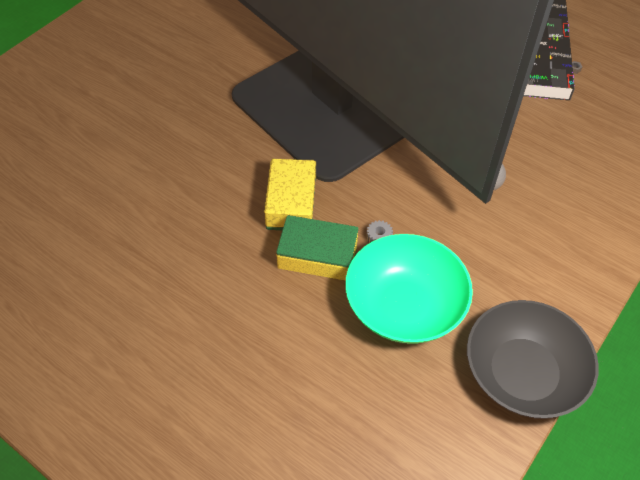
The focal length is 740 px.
For the monitor at x=402, y=75 versus the spot at x=557, y=37, closer to the camera is the monitor at x=402, y=75.
The scene depth at the bowl at x=533, y=358 is 80.5 cm.
In camera coordinates, the gear at x=377, y=230 has a depth of 89.8 cm.
